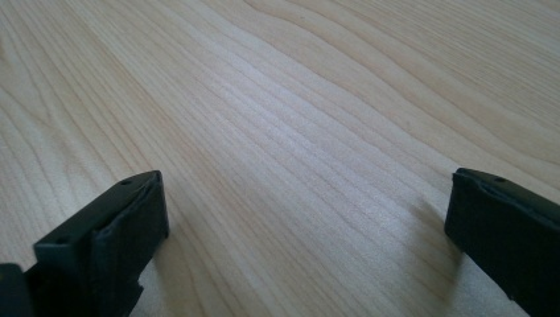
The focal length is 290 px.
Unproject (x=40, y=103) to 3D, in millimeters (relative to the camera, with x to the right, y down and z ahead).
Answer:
(-100, -23, 119)

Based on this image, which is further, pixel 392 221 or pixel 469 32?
pixel 469 32

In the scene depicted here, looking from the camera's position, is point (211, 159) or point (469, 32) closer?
point (211, 159)

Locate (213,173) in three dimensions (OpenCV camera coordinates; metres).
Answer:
(-0.024, 0.006, 0.105)

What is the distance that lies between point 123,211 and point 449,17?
0.547 feet

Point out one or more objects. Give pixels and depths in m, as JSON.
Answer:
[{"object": "bare table", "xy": [297, 119], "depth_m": 0.116}]

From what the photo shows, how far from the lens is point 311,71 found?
12.7 centimetres

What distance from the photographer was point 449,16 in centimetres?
14.4

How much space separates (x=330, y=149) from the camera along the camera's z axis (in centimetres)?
11.0

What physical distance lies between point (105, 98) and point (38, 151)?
0.103ft

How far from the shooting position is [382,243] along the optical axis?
0.308 feet

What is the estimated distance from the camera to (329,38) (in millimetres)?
137

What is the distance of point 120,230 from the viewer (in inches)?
2.39

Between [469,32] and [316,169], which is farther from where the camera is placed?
[469,32]

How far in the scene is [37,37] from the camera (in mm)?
137

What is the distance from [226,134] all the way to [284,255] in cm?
5.1

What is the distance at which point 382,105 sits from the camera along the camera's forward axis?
0.119 meters

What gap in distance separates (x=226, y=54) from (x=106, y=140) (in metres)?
0.063
